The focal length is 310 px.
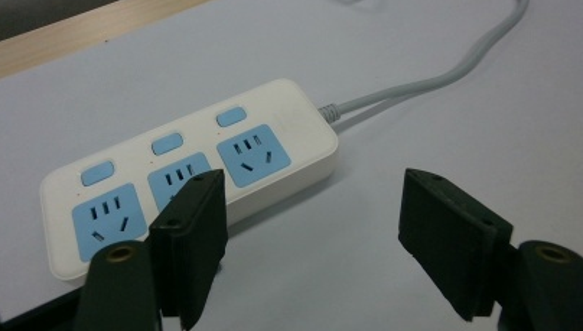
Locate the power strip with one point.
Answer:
(191, 171)

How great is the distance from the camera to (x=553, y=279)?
0.06m

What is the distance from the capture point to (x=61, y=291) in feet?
0.56

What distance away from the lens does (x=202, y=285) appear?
76mm

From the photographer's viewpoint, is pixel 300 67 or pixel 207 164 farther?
pixel 300 67

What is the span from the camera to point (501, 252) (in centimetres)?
6.9

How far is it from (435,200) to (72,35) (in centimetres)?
39.5

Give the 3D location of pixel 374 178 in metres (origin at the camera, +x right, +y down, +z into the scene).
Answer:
(0.055, 0.009, 0.207)

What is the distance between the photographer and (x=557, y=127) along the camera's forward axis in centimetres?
23.0

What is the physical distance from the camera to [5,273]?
0.18 meters

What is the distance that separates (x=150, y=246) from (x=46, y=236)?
0.13 metres

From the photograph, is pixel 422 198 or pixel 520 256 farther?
pixel 422 198

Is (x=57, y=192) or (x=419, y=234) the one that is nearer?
(x=419, y=234)

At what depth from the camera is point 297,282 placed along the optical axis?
173 millimetres

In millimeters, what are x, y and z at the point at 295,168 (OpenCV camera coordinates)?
(2, 2, 177)

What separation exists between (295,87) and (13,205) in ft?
0.65

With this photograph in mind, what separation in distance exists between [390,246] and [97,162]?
17.9 centimetres

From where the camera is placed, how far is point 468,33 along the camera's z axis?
11.33 inches
